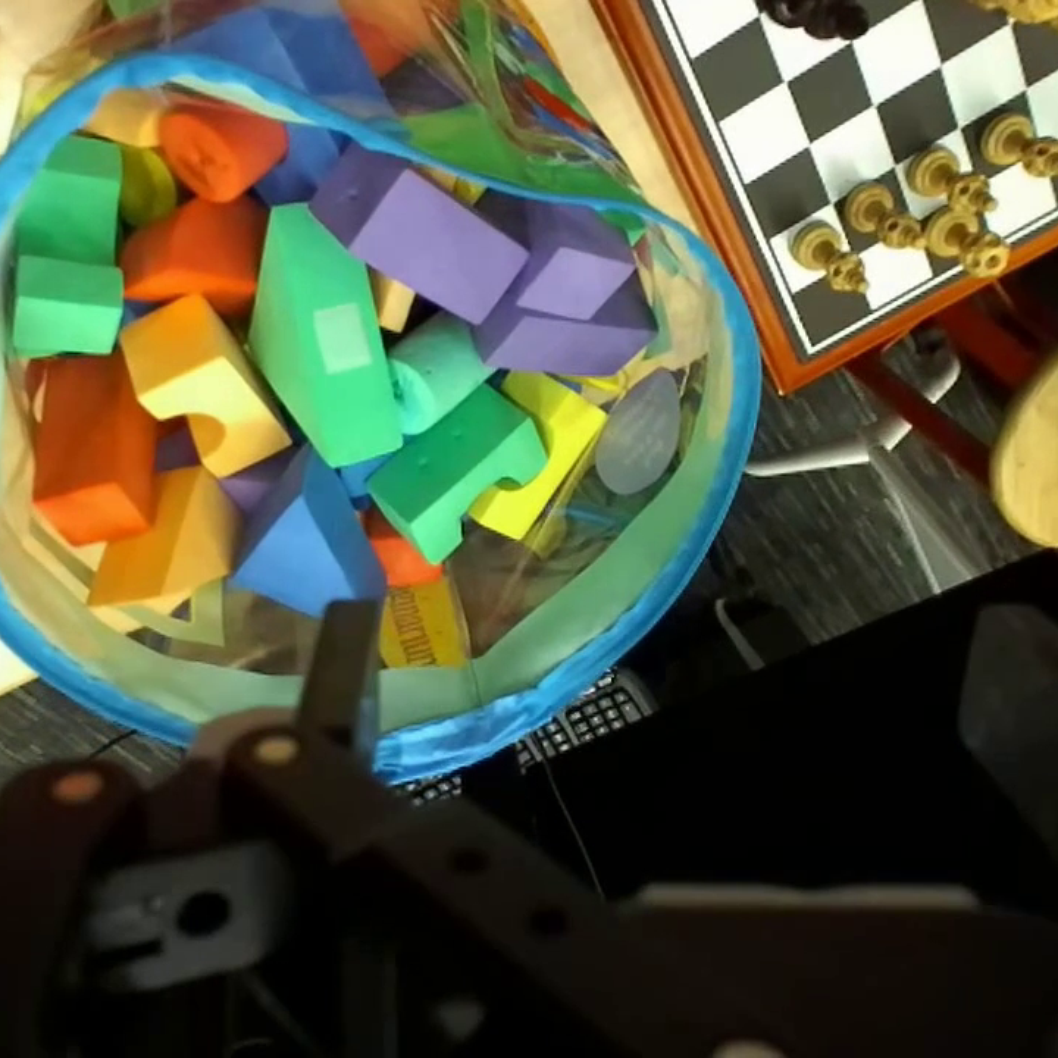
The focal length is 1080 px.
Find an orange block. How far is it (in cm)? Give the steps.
Position in the image: (193, 252)
Edges: (129, 238), (261, 261)
Span in pixels = √((261 − 129)² + (261 − 238)²) = 134 px
True span ≈ 5.0 cm
Depth = focal length × true span ÷ span in pixels = 1080 × 5.0 ÷ 134 = 40.3 cm
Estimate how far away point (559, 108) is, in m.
0.424
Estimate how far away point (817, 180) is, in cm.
60.8
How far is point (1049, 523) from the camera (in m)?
1.212
